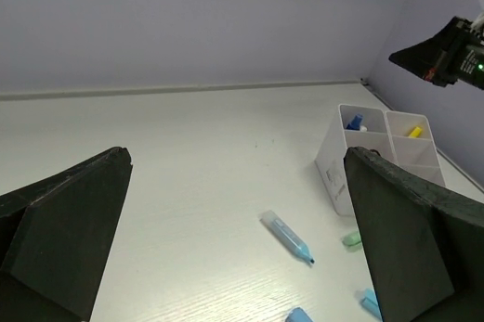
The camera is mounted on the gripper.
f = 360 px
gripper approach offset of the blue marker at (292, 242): 10.8 cm
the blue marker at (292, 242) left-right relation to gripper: right
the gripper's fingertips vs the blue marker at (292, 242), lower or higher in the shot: higher
